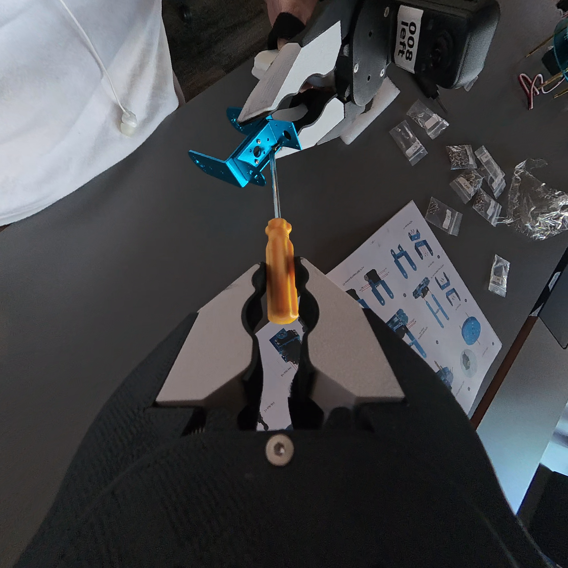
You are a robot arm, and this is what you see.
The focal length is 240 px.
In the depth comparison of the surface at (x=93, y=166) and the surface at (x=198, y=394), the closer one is the surface at (x=198, y=394).
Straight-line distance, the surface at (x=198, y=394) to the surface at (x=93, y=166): 26 centimeters.
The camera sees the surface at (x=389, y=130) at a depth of 35 centimeters.
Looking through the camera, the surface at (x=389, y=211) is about 34 centimeters away.
